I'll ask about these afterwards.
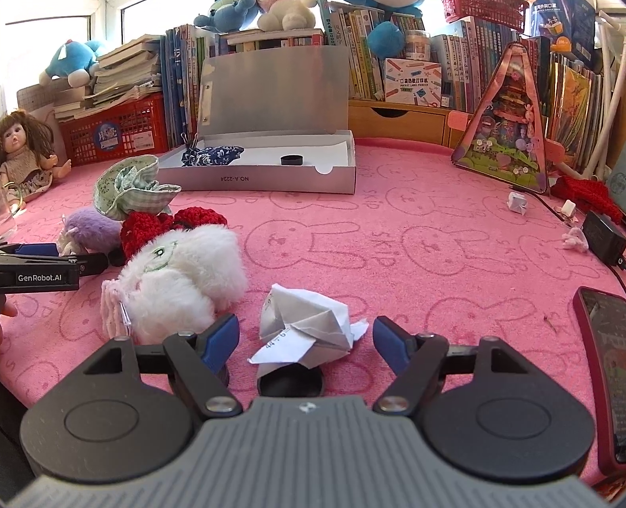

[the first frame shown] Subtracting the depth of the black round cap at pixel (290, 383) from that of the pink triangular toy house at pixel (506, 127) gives twenty-five centimetres.
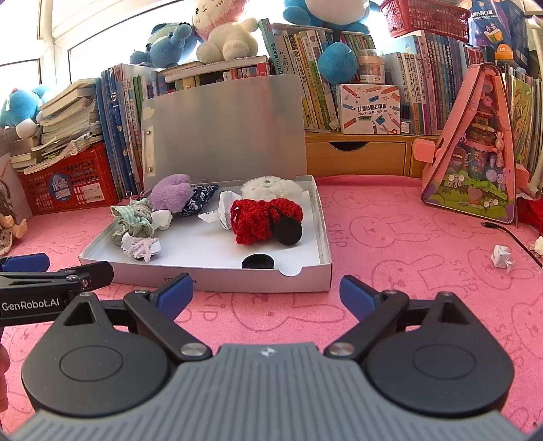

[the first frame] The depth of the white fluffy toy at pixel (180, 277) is sixteen centimetres.
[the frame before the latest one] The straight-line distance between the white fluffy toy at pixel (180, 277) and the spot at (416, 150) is fifty-two centimetres.
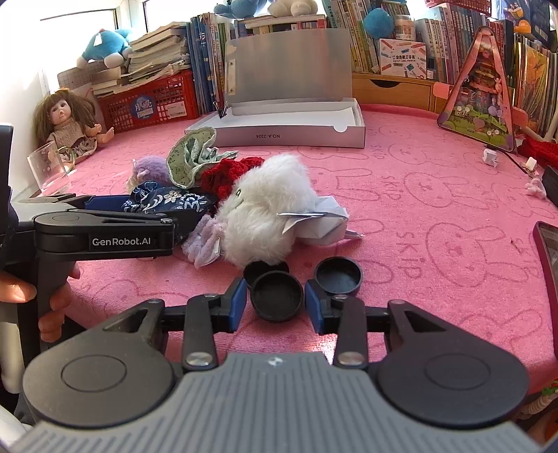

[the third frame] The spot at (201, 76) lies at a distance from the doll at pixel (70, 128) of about thirty-nine centimetres.
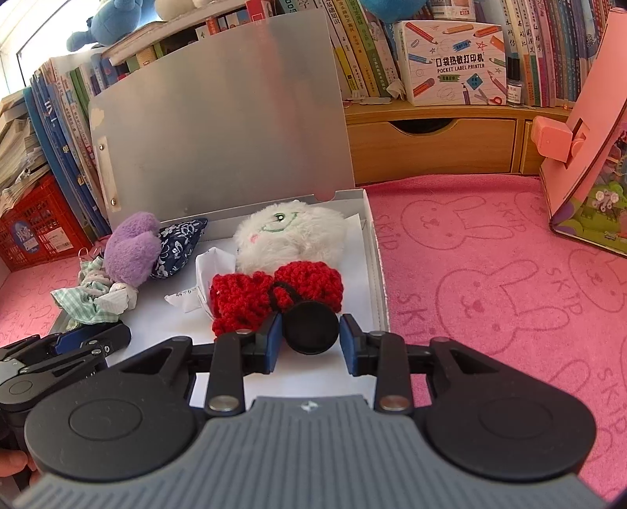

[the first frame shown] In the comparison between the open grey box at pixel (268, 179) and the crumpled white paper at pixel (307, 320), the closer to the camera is the crumpled white paper.
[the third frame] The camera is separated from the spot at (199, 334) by seven centimetres.
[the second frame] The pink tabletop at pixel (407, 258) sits twenty-six centimetres from the camera.
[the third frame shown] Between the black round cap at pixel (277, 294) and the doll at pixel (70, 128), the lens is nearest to the black round cap.
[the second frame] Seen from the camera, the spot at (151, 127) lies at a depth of forty-four centimetres.
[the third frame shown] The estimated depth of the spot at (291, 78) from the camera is fifty-six centimetres.
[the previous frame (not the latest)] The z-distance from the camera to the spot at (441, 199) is twenty-four centimetres.
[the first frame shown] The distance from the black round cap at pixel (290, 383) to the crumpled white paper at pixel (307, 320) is three centimetres.
